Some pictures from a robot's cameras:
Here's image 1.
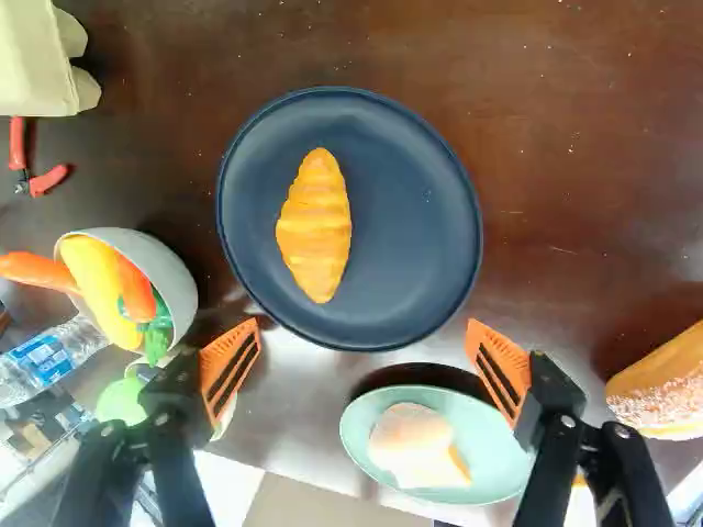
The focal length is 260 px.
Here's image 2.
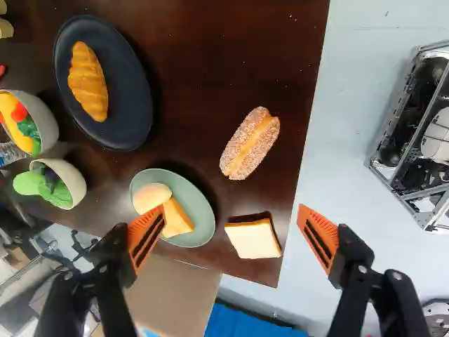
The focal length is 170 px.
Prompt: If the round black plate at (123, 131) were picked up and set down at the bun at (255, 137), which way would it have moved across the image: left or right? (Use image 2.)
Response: right

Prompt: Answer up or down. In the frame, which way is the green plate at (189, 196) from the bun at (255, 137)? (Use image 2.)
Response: down

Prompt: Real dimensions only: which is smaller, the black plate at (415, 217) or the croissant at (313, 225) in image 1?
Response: the croissant

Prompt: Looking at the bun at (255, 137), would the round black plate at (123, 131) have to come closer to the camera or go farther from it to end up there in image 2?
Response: closer

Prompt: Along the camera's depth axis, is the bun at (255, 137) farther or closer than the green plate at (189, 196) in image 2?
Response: closer

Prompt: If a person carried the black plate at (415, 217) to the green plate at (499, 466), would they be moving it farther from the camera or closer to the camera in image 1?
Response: farther

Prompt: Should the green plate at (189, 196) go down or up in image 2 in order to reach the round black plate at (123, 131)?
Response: up

